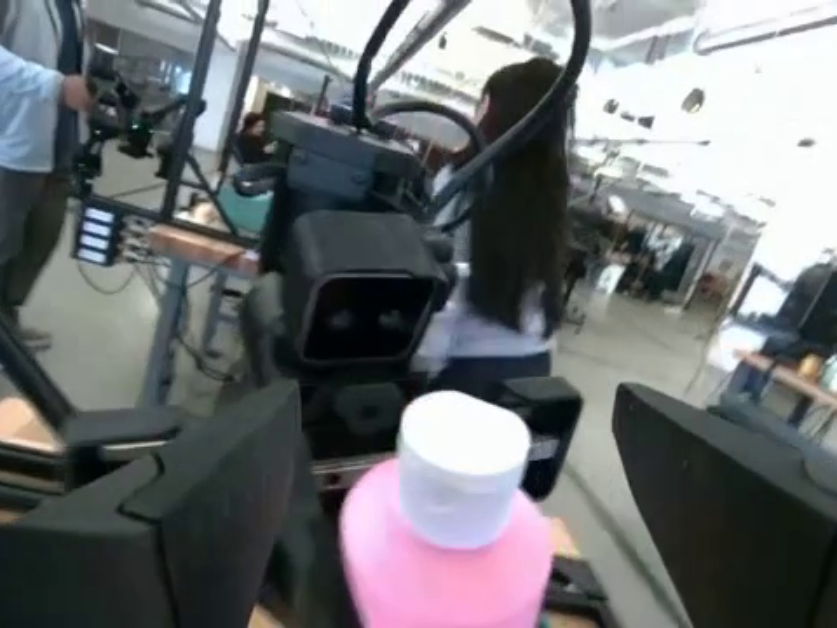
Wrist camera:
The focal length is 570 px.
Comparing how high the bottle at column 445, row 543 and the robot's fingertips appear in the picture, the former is lower.
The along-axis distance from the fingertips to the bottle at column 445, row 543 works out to 0.8 cm.
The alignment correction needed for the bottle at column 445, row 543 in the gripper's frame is 0.2 cm to the left and 4.1 cm down.
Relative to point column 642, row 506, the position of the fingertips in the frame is higher.
